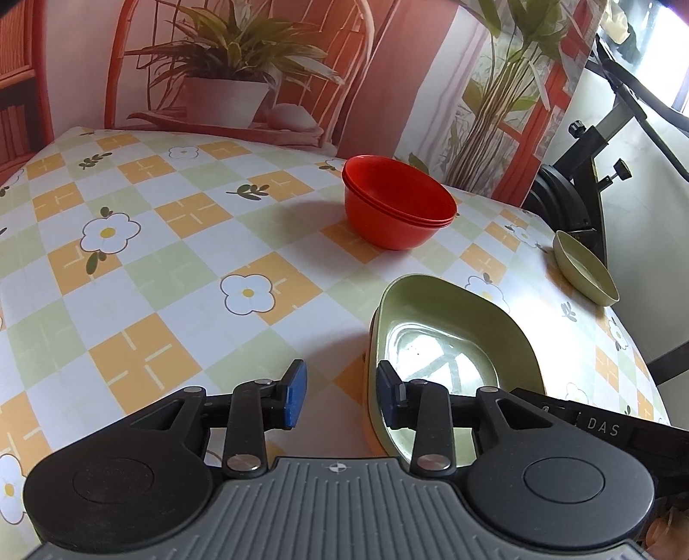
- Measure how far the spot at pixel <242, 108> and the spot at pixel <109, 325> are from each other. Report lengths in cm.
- 43.7 cm
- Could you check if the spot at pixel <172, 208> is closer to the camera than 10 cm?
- No
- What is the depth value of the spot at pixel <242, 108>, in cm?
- 46.2 cm
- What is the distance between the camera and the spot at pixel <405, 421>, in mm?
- 102 mm
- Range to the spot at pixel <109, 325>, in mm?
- 176 mm
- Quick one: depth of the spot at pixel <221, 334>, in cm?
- 20.2 cm
